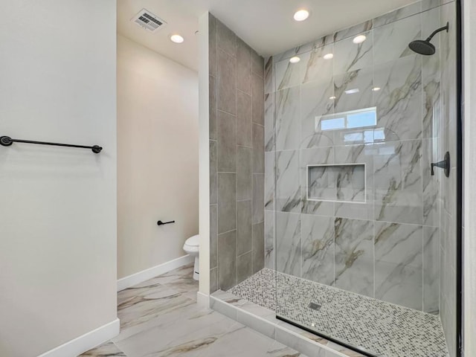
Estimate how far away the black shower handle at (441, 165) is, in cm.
147.9
